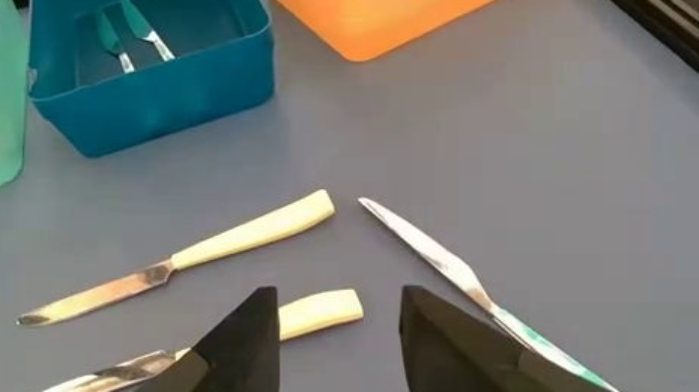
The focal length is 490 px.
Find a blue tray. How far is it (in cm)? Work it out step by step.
Position in the image: (111, 108)
Endpoints: (30, 61), (272, 61)
Apparent size = 272 - 30 = 242 px
True size: about 18.9 cm
Distance from the camera = focal length * true size / apparent size = 490 * 18.9 / 242 = 38.3 cm
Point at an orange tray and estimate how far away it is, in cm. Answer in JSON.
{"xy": [369, 5], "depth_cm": 36.8}
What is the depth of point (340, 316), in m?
0.275
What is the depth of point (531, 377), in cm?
6.6
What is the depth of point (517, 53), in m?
0.397
